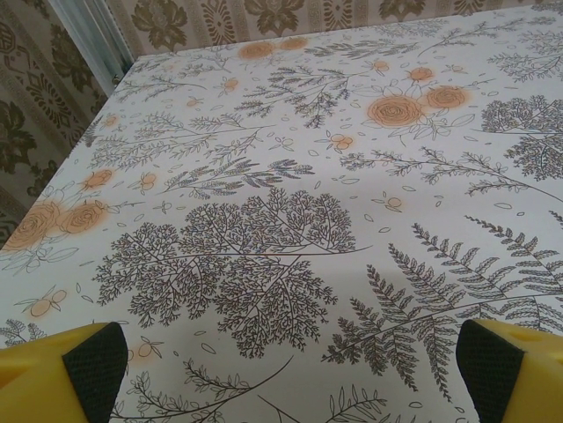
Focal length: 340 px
In camera coordinates, the spot at [430, 371] has a depth of 14cm.
A string stretched from the spot at [412, 252] to the spot at [430, 371] would measure 6cm.
For the spot at [412, 252] versus the spot at [258, 37], closer to the camera is the spot at [412, 252].
Straight-line distance, the spot at [471, 383] to the spot at [415, 110]: 22cm.
The distance separating the spot at [258, 37] and the spot at [283, 256] is roughly 33cm.
